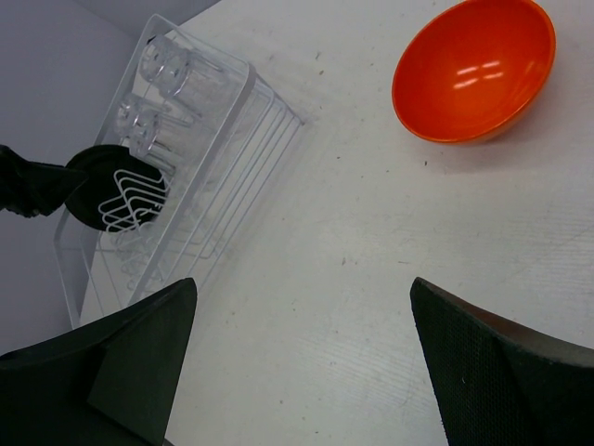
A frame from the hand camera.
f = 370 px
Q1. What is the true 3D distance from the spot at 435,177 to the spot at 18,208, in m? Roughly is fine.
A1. I get 0.50 meters.

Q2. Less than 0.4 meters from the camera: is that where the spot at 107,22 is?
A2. no

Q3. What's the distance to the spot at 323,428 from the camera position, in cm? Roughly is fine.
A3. It's 34 centimeters away.

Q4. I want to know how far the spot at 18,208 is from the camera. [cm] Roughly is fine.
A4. That's 46 centimeters.

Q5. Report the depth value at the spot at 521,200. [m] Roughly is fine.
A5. I'd say 0.27 meters.

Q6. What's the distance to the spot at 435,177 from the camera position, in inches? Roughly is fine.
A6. 12 inches from the camera.

